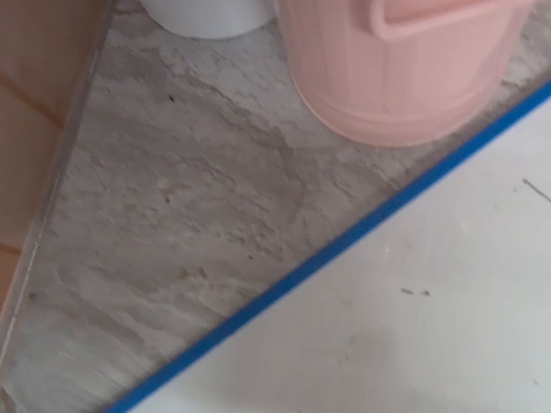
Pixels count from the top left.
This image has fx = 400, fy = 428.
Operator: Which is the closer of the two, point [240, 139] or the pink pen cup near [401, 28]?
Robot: pink pen cup near [401, 28]
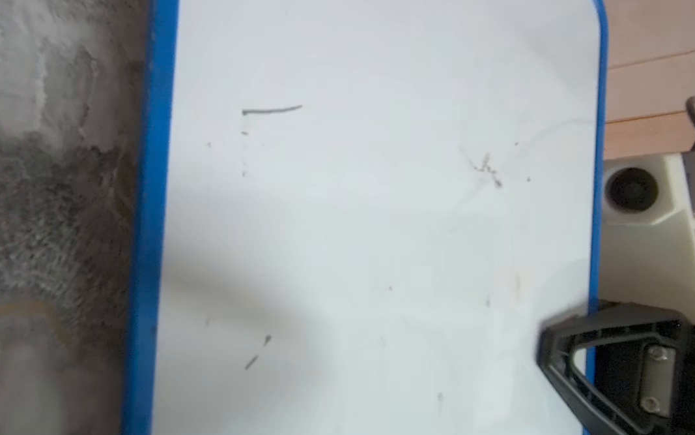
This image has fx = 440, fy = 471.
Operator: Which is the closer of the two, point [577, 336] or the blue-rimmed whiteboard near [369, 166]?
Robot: blue-rimmed whiteboard near [369, 166]
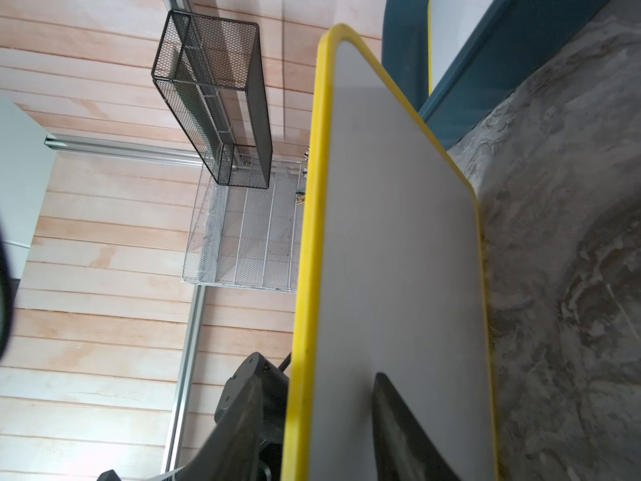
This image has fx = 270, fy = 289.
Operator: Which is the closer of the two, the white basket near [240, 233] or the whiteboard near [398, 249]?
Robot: whiteboard
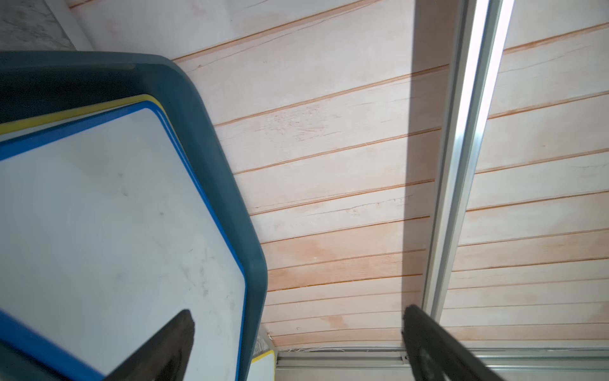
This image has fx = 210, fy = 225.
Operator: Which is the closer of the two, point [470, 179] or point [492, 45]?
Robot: point [492, 45]
